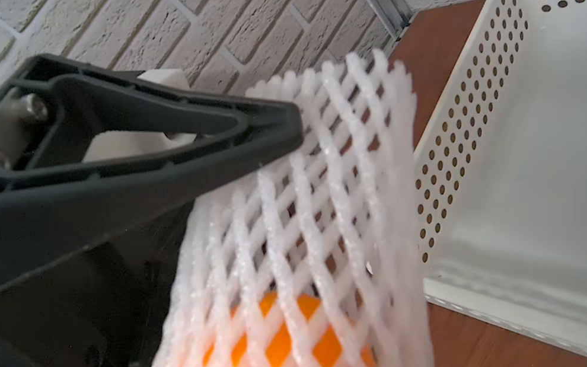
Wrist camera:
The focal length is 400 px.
> Is the spot at pixel column 585, row 294 nearer to the camera than the spot at pixel column 385, row 149, or the other way round? Format: JSON
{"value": "spot at pixel column 385, row 149"}
> I'd like the distance from the camera to the spot at pixel column 520, row 104. (in cm) Format: JSON
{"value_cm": 40.0}
> What is the distance between the camera and the spot at pixel column 584, row 185 in cm? Format: JSON
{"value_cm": 31.8}
> Depth reading at the spot at pixel column 271, row 188 in cm? Format: JSON
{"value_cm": 10.1}
> What distance is the spot at pixel column 280, row 160 from the camera at in cm? Format: JSON
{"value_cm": 10.5}
> What is the depth value of the spot at pixel column 225, row 2 in cm? Format: JSON
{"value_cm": 56.2}
